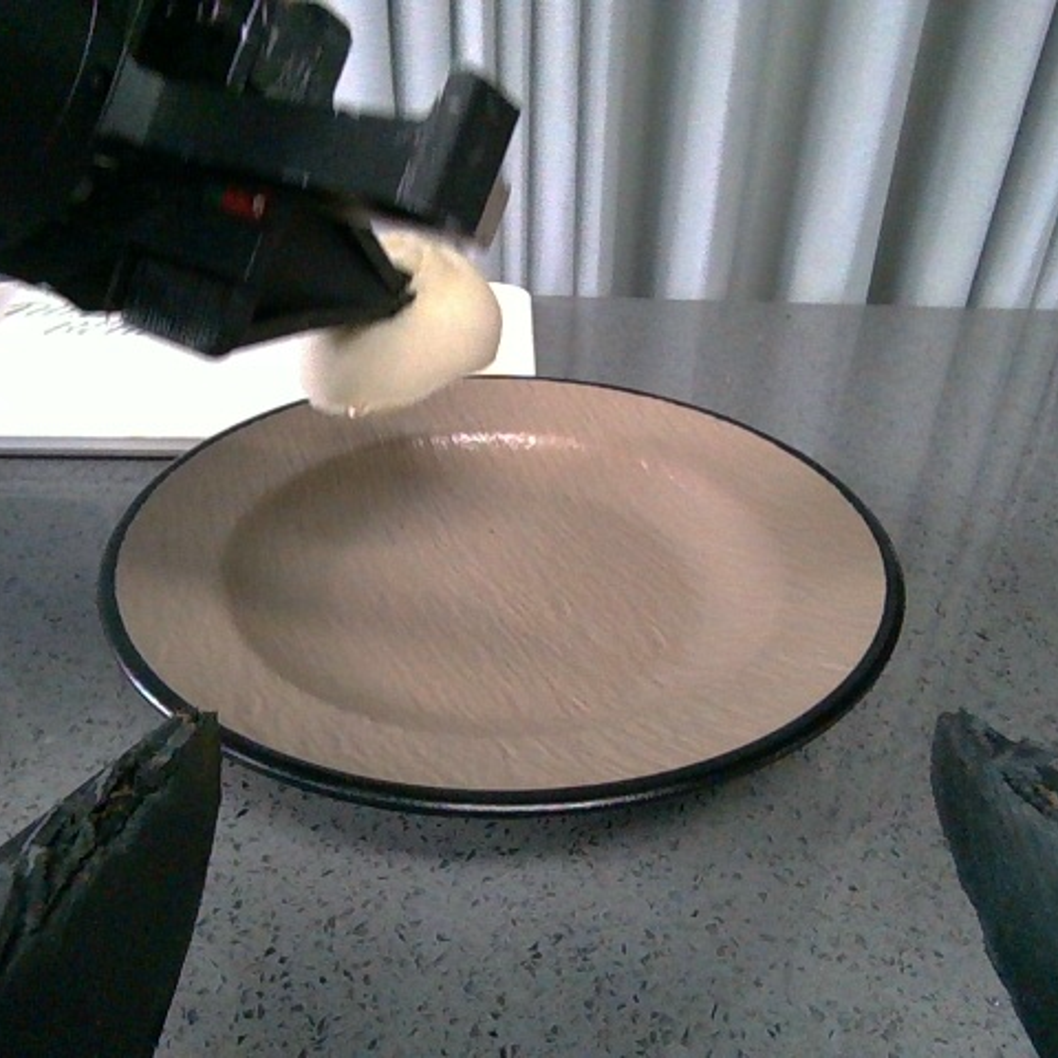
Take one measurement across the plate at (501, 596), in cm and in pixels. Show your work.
Actual span: about 20.5 cm
Edge pixels: (102, 595), (902, 595)
Span in the image = 902 - 102 = 800 px
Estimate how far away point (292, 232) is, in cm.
17.5
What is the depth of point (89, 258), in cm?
17.8
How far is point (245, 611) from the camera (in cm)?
25.2
